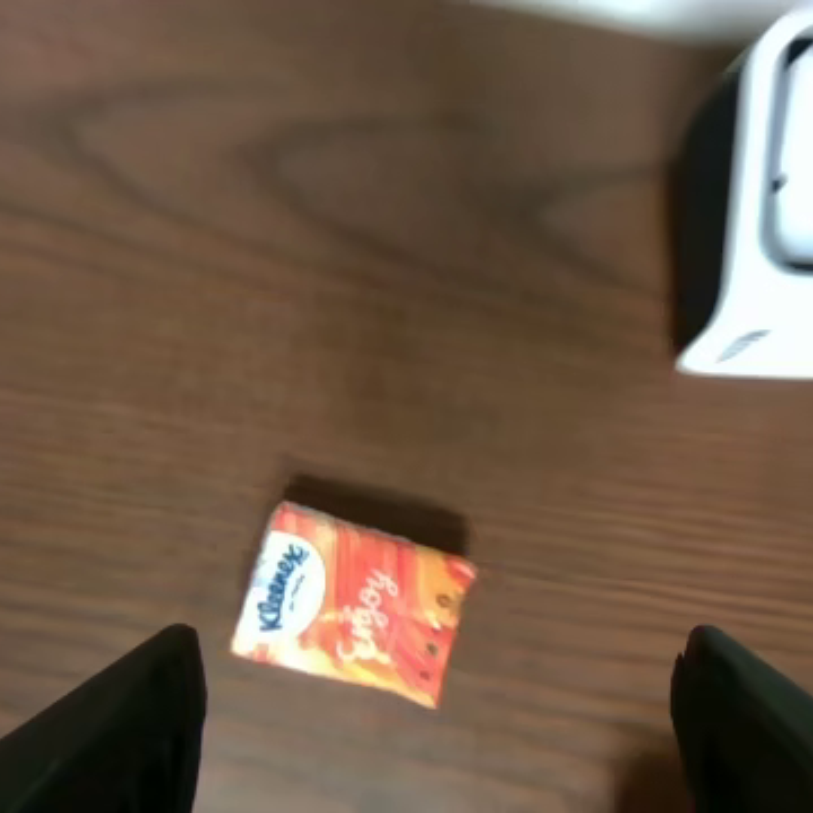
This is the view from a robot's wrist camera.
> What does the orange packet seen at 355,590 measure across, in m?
about 0.051 meters
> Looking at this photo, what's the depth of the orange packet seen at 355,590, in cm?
about 25.0 centimeters
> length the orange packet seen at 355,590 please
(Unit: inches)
about 2.8 inches
